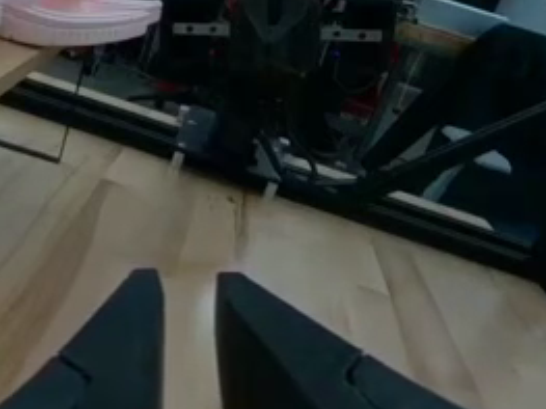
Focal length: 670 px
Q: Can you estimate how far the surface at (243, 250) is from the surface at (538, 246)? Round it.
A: 15 in
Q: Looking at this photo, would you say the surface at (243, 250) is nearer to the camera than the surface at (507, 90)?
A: yes
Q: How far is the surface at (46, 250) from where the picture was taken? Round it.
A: 18 in
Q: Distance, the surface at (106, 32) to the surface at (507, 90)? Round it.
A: 86 in
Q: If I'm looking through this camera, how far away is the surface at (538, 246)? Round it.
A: 32 in
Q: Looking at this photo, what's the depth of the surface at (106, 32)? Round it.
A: 17 in
